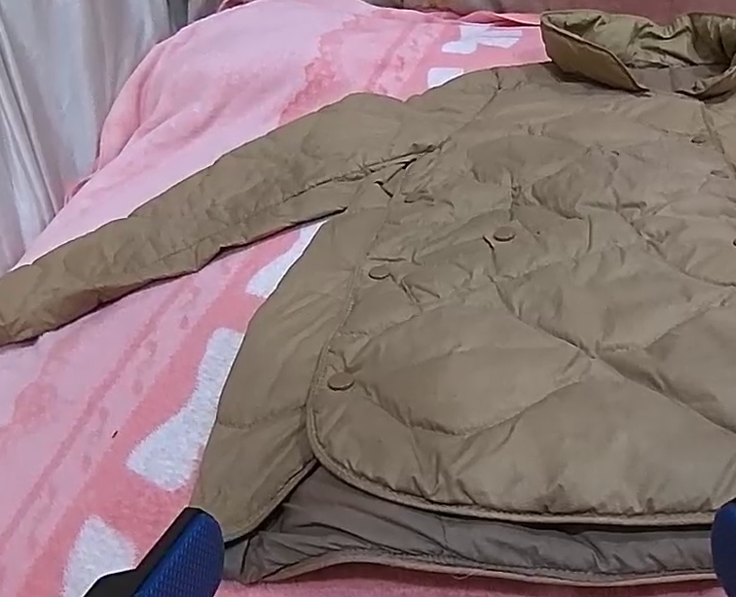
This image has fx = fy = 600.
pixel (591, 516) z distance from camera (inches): 7.2
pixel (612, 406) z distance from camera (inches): 8.3
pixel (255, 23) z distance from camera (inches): 28.2
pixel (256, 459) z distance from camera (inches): 10.2
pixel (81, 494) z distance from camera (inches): 11.5
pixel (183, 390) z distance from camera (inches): 13.3
